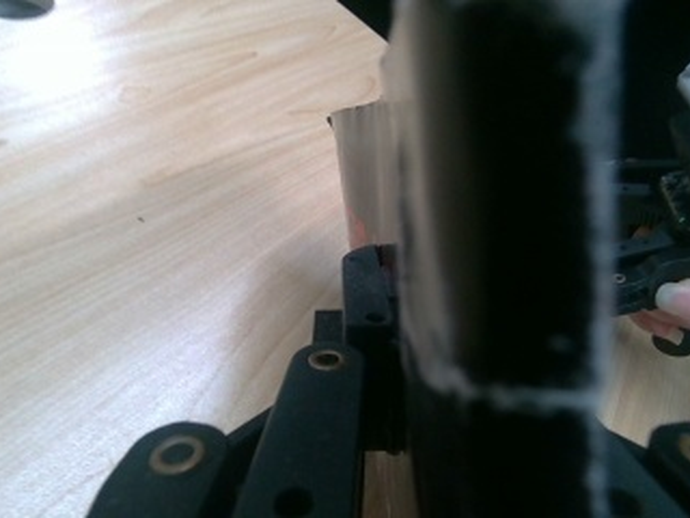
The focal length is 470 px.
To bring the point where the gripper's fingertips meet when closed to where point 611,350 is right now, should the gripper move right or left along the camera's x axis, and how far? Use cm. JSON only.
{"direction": "right", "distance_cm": 16.4}

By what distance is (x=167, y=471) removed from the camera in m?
0.06

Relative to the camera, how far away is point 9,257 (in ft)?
0.62

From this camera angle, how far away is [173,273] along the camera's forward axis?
215 mm

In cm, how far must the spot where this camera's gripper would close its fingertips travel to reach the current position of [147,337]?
12.5

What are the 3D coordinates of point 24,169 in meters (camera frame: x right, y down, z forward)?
(-0.149, -0.042, 0.215)

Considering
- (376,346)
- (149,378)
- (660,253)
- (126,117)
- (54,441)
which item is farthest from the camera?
(126,117)

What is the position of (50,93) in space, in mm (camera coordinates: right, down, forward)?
(-155, -87, 244)

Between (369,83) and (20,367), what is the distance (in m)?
0.30

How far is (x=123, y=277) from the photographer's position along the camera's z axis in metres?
0.20

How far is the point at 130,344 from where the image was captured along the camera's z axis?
0.19 m

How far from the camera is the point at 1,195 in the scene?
8.02 inches

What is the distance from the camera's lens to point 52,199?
21.2cm

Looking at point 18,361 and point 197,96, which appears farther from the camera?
point 197,96

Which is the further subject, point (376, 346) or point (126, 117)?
point (126, 117)

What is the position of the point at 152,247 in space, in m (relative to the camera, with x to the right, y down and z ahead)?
(-0.090, -0.006, 0.218)

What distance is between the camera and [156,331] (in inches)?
7.76

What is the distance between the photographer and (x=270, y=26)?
35.9 centimetres

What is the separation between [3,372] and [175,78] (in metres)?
0.19

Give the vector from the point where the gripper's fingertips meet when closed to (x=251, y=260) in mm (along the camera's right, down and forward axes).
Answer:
(-56, -7, 122)

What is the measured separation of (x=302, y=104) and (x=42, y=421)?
0.24 meters

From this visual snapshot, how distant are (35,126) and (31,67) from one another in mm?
44

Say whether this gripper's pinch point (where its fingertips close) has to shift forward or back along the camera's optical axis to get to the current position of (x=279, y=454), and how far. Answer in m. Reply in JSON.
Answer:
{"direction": "back", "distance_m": 0.058}

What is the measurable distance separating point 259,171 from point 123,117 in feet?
0.26

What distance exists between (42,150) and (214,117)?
0.10m

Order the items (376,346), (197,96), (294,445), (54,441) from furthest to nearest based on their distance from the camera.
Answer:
(197,96)
(54,441)
(376,346)
(294,445)
